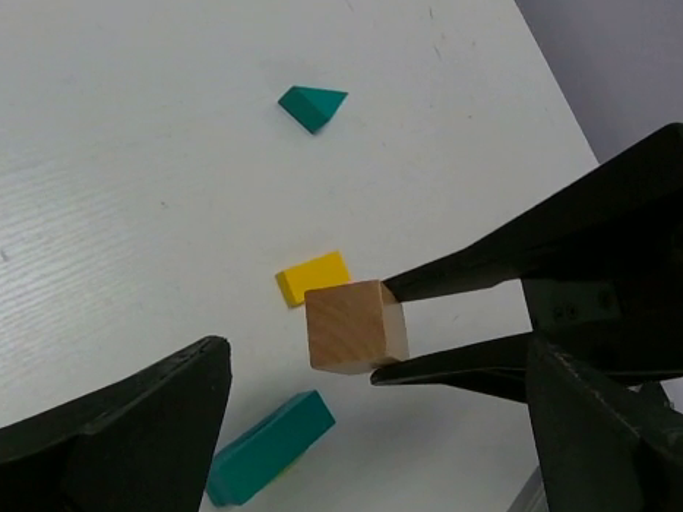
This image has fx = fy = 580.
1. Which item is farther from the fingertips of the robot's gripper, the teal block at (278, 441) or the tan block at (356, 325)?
the teal block
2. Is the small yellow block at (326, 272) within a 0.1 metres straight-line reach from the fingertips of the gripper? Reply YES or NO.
NO
